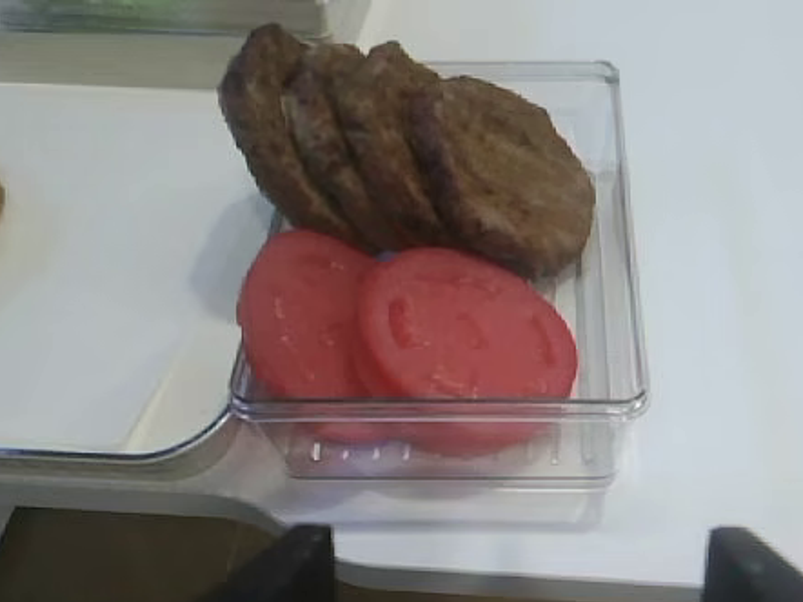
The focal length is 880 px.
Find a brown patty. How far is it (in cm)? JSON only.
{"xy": [511, 190], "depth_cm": 35.7}
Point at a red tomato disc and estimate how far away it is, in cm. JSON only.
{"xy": [302, 286], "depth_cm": 30.8}
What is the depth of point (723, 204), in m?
0.410
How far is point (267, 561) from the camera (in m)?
0.104
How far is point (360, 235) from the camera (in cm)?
34.1
